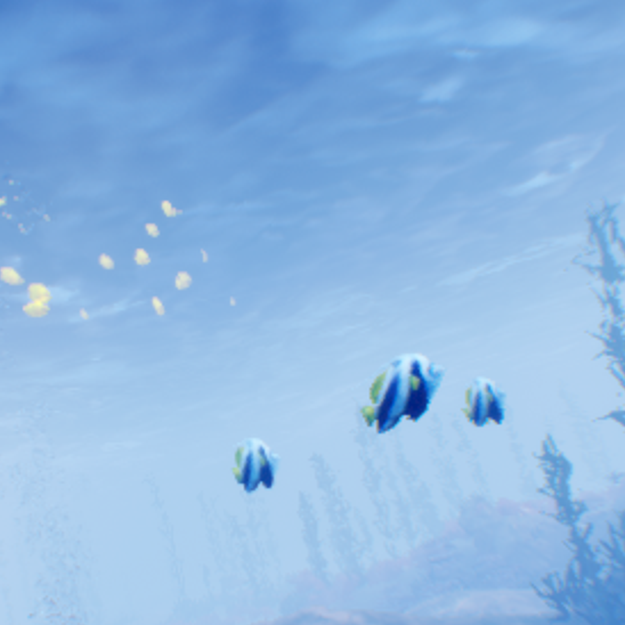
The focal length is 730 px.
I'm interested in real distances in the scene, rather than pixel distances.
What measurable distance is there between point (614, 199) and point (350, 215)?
455 inches

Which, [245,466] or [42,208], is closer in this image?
[245,466]

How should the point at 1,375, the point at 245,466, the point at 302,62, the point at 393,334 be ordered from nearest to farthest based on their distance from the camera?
the point at 245,466 → the point at 302,62 → the point at 1,375 → the point at 393,334

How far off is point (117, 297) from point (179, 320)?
4.63 meters

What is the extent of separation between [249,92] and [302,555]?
67600mm

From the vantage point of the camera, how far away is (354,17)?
14013mm

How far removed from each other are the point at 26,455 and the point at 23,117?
131 feet

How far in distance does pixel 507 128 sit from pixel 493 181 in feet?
11.3

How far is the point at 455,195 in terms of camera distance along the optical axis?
2405 centimetres

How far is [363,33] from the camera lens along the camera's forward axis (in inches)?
573

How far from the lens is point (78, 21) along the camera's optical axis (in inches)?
459

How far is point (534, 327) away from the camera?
2066 inches

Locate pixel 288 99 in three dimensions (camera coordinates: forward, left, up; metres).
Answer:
(15.81, 0.67, 4.30)

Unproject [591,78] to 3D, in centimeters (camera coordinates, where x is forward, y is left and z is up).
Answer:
(1940, -627, 532)

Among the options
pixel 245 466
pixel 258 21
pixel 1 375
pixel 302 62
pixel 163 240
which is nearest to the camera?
pixel 245 466

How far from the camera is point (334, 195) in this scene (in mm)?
21203

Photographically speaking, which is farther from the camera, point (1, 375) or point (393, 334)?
point (393, 334)

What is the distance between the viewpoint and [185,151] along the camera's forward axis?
16422 mm

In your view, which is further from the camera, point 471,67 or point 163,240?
point 163,240

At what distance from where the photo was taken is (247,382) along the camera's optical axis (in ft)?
144

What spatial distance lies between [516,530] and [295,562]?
4694cm

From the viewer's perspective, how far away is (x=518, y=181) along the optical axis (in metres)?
24.6

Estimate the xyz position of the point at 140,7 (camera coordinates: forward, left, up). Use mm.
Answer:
(11870, 2837, 4749)
